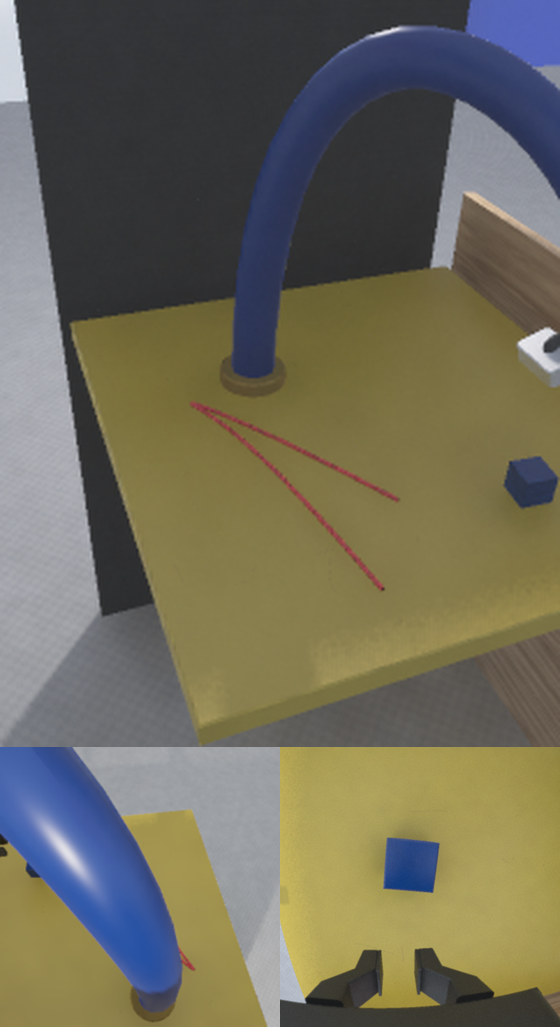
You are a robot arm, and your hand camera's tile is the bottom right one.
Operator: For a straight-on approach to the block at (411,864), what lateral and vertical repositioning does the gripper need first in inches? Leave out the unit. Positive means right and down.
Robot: +0.4, -2.0
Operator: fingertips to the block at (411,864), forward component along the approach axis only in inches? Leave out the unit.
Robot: 2.0
